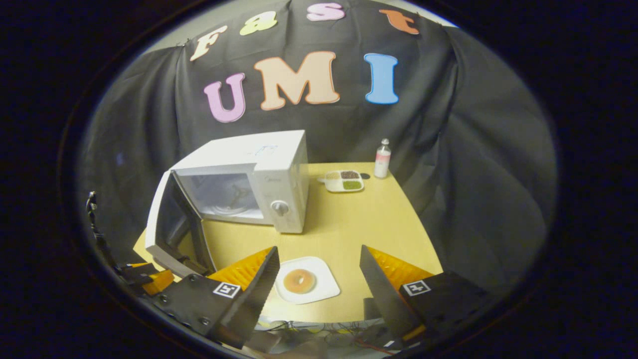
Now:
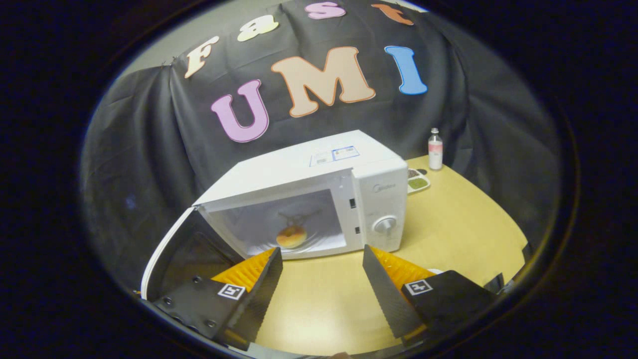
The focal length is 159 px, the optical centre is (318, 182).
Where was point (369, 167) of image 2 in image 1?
[267, 164]
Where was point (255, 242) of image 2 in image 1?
[207, 204]
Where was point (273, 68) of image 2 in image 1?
[256, 65]
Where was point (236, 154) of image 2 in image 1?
[216, 130]
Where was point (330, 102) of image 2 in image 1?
[295, 101]
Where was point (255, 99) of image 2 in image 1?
[237, 90]
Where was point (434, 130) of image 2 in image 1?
[385, 141]
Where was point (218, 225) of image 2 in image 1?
[185, 187]
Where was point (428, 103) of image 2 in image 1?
[394, 114]
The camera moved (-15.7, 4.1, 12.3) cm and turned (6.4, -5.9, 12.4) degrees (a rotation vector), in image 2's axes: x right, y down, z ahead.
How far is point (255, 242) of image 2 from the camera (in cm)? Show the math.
In image 1: (207, 204)
Lens distortion: too large to triangulate
Estimated depth ~ 40.0 cm
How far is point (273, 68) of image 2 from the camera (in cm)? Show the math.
In image 1: (256, 65)
Lens distortion: too large to triangulate
Estimated depth ~ 46.7 cm
